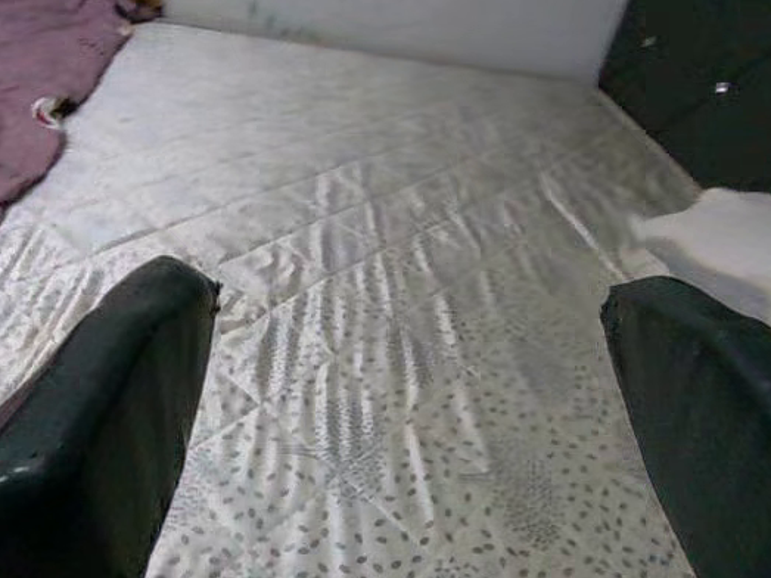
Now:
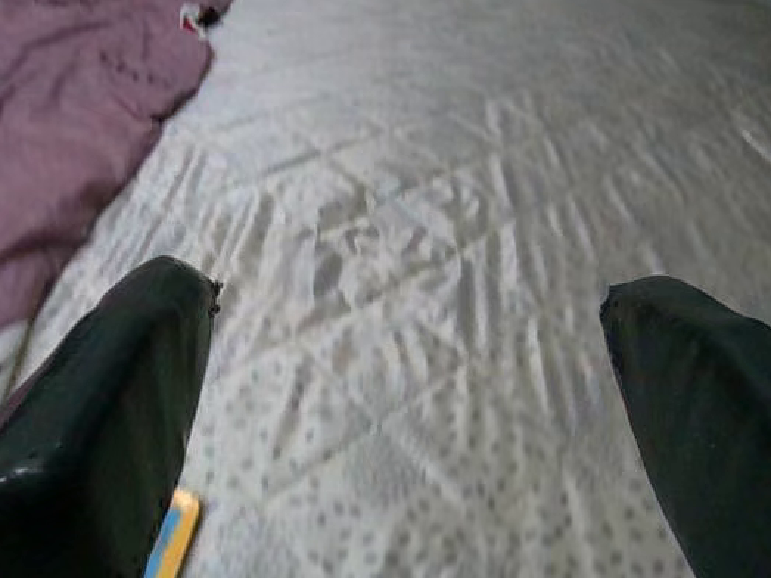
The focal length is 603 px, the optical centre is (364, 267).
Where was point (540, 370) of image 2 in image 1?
[323, 408]
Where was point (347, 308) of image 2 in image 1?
hidden
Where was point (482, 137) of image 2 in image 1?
[309, 208]
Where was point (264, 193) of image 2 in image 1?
[96, 268]
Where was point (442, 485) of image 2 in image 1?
[217, 513]
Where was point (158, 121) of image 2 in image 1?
[1, 206]
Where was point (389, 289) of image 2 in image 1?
hidden
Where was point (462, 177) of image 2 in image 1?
[283, 245]
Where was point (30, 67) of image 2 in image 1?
out of view
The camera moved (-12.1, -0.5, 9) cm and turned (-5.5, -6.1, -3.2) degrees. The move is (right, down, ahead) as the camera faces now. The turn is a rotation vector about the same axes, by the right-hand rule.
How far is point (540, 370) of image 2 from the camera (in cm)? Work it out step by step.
Same point in image 1: (323, 408)
Lens distortion: small
With the camera's turn undone = (323, 408) rotated by (5.5, 6.1, 3.2) degrees = (381, 347)
Shift in x = 381 − 540 = -159 px
Pixels from centre = 381 − 364 = 17 px
Depth = (focal length × move right − pixels from centre × move ahead) / shift = (603 × (-12.1) − 17 × 9) / (-159) = (-7296.3 − 153) / (-159) = -7449.3 / (-159) = 46.9 cm
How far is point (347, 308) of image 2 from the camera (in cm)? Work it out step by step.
Same point in image 1: hidden, so can't triangulate
Depth by eye ≈ 48.7 cm
